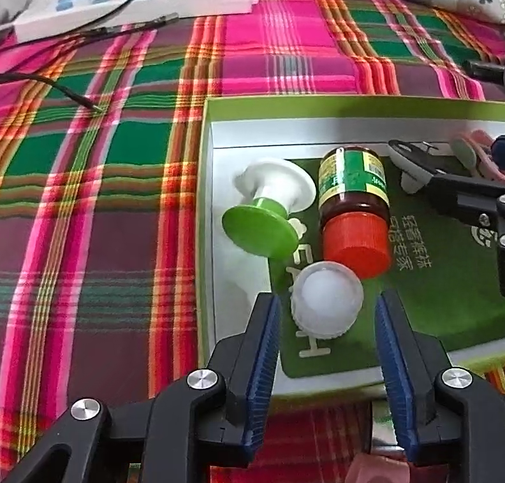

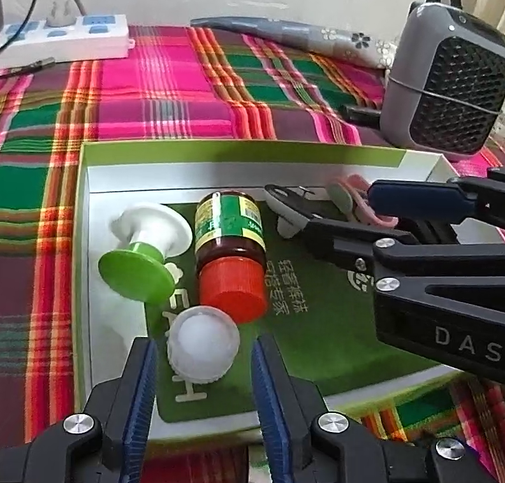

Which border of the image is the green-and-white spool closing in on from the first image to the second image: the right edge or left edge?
left edge

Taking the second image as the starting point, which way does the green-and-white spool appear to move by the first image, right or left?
right

